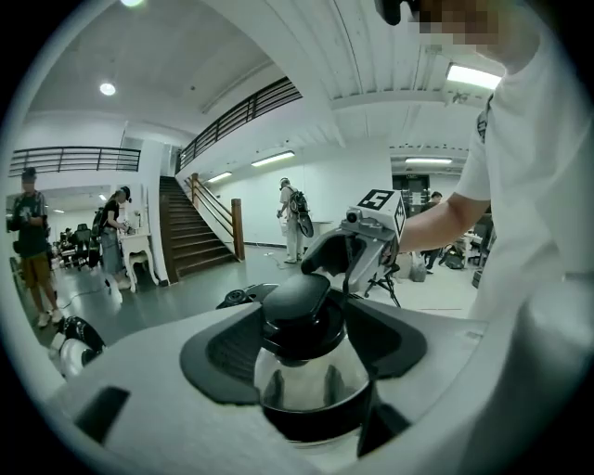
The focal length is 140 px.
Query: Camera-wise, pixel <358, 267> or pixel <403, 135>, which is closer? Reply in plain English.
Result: That's pixel <358, 267>.
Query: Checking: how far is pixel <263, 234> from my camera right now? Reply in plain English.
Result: Somewhere near 413 centimetres.
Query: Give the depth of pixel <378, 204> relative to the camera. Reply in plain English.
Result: That's 21 centimetres.
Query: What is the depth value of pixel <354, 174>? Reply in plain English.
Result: It's about 279 centimetres away.
